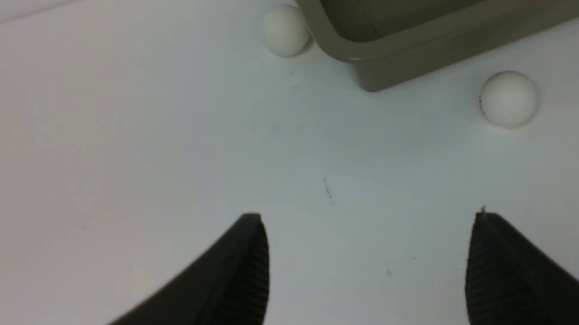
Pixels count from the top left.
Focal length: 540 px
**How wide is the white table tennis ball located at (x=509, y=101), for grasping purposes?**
Just about 4cm.

